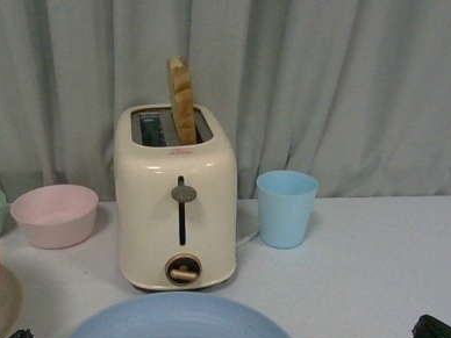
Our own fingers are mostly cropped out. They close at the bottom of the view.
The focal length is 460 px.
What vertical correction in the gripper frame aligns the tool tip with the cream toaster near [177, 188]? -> 11.9 centimetres down
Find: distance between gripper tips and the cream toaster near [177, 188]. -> 34.7 centimetres
